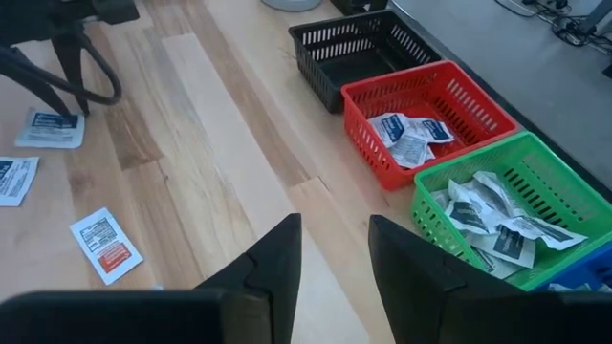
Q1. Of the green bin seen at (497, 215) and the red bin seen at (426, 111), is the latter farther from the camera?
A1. yes

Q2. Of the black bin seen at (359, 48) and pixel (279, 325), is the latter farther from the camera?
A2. no

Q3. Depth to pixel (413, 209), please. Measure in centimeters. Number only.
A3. 29.2

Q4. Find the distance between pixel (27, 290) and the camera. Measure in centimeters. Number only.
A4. 23.1

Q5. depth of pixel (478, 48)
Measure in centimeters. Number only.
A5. 210.7

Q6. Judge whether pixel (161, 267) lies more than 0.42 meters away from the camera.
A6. no

